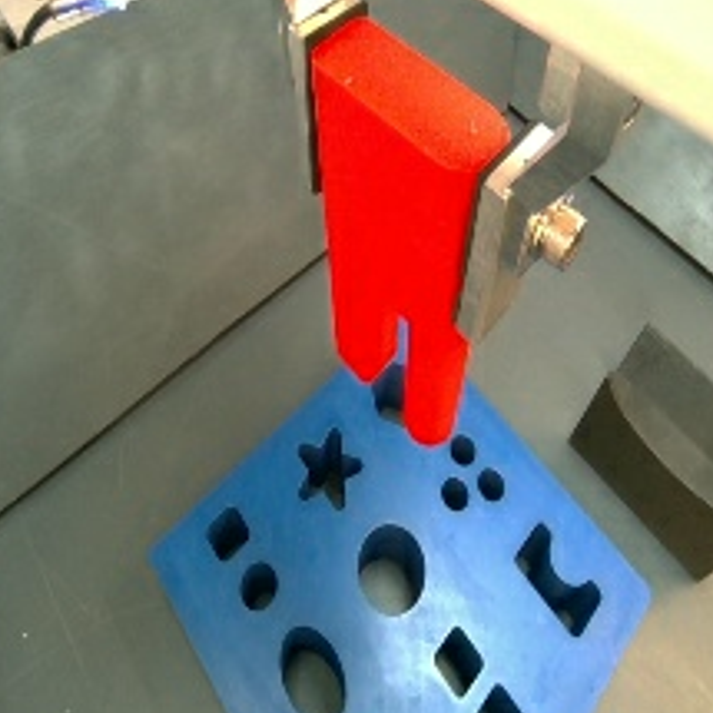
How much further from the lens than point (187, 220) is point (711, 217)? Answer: Approx. 2.8 inches.
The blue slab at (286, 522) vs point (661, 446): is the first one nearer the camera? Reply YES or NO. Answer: YES.
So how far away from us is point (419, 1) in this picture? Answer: Approx. 19.4 inches.
